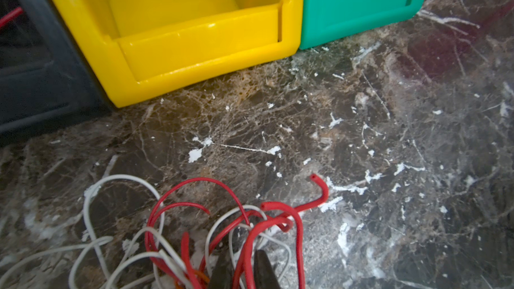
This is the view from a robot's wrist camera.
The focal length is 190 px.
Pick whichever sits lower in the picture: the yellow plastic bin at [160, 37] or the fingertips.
The fingertips are lower in the picture.

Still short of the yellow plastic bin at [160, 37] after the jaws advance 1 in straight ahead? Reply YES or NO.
YES

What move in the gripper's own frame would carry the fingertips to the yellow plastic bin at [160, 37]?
Go 4 cm left, 9 cm up and 5 cm forward.

